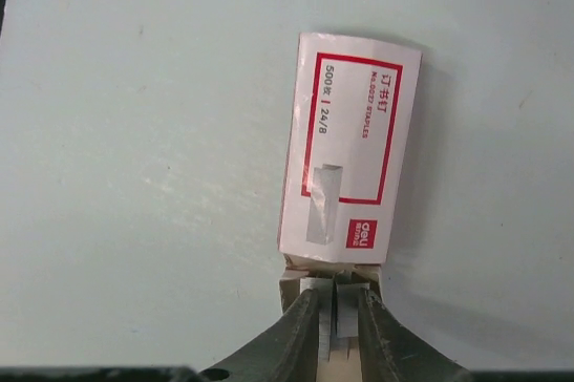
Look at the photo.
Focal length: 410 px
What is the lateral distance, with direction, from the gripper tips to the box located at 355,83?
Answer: 0.5 cm to the right.
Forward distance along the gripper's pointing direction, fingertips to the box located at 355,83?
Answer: ~3.2 cm.
